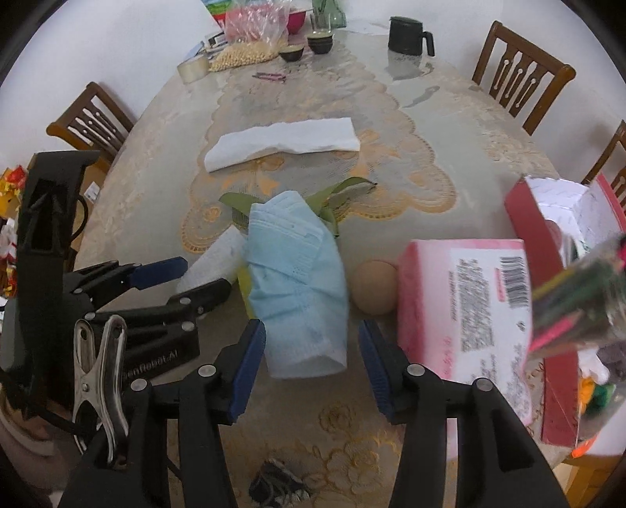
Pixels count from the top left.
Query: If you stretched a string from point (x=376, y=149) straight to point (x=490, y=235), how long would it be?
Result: Best guess: 15.9 cm.
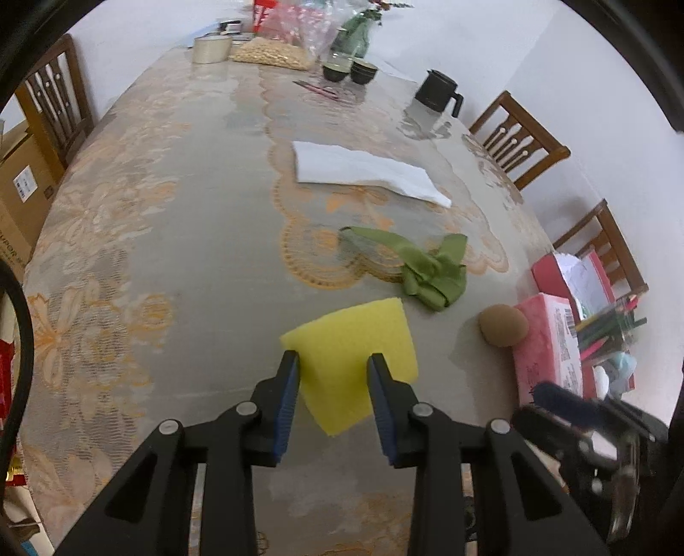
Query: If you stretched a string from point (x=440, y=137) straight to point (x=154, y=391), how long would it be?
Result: Best guess: 58.5 cm.
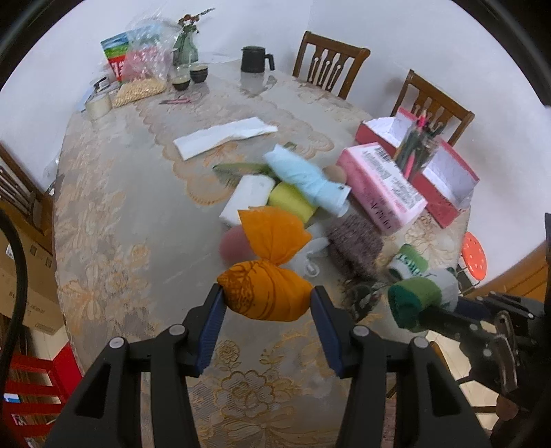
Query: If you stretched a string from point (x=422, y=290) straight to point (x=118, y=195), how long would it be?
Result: Best guess: 39.7 cm.
